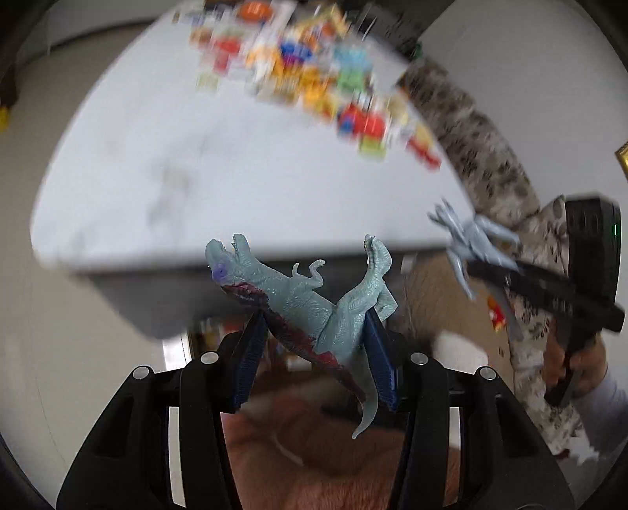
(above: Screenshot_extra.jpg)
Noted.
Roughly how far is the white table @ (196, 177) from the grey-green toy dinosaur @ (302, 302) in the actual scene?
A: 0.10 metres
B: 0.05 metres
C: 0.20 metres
C: 0.20 metres
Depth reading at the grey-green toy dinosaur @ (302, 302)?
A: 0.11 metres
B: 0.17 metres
A: 0.11 metres
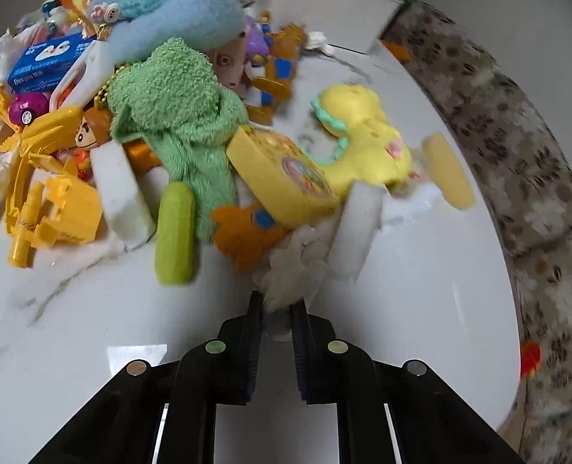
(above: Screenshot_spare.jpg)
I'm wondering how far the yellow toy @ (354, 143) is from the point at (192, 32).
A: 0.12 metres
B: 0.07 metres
A: 0.12 metres
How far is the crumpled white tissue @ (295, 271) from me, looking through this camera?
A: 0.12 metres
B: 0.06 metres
A: 0.12 metres
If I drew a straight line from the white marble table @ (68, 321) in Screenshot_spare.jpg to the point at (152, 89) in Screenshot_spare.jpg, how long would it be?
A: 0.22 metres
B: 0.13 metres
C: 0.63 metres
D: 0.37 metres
B: 0.13 metres
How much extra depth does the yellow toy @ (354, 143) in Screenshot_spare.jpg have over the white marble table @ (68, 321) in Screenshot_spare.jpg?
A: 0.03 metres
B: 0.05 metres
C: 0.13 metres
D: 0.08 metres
B: 0.05 metres
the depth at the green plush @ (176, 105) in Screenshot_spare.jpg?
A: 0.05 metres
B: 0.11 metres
B: 0.11 metres
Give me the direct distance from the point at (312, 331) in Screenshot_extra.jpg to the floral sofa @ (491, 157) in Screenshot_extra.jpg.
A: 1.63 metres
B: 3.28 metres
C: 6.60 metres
A: 1.63 metres
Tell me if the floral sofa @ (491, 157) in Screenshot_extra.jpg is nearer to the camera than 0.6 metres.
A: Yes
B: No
B: No
